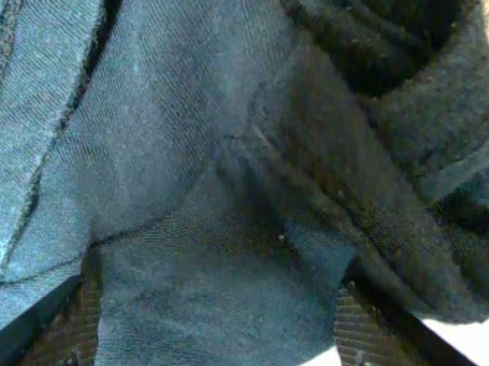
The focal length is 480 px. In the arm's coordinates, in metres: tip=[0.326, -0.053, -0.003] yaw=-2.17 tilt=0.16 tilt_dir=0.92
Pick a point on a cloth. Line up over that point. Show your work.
Cloth: pixel (172, 93)
Going straight down, the gripper lands at: (215, 302)
Gap right in the picture ≈ -0.008 m
Gap up in the picture ≈ 0.043 m
Picture right, in the arm's axes = (cos(yaw), sin(yaw)) = (cos(-2.17), sin(-2.17)) = (-0.564, -0.826)
Picture up, in the arm's axes = (-sin(yaw), cos(yaw)) = (0.826, -0.564)
Move = gap right * picture right + gap up * picture up = -0.008 * (-0.564, -0.826) + 0.043 * (0.826, -0.564) = (0.040, -0.018) m
New position = tip + move = (0.326, -0.053) + (0.040, -0.018) = (0.366, -0.071) m
Distance to move = sqrt(0.040^2 + (-0.018)^2) = 0.044 m
Already lined up (within 0.02 m)? 0.044 >= 0.02, so no
